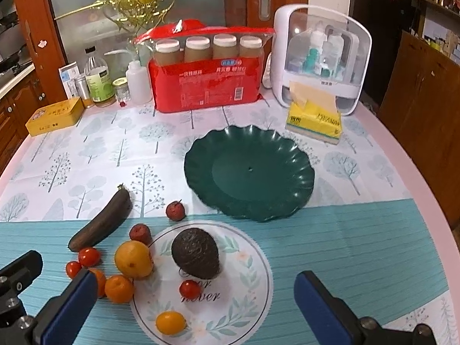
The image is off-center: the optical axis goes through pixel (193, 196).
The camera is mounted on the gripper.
Input: Estimate the offset from the camera to the printed circle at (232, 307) in m, expressed along x right, y down, z forward.
Output: (0.048, 0.138, 0.287)
Input: Can you work out the 3D position of the dark avocado relative to the camera? Please use x right, y down, z forward and give the numbers in m.
Output: (-0.002, 0.054, 0.287)
